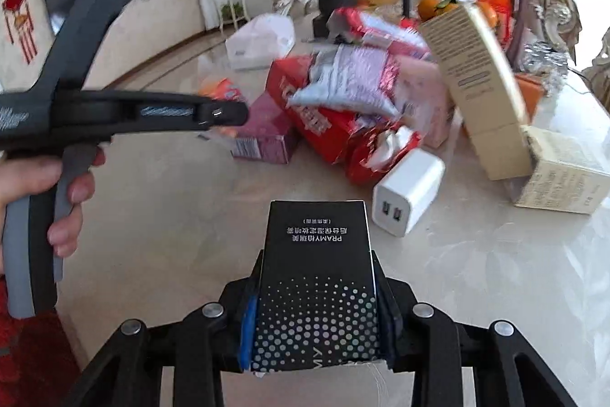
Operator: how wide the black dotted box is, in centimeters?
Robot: 3.7 cm.
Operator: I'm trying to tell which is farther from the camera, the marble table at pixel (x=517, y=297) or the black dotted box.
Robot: The marble table.
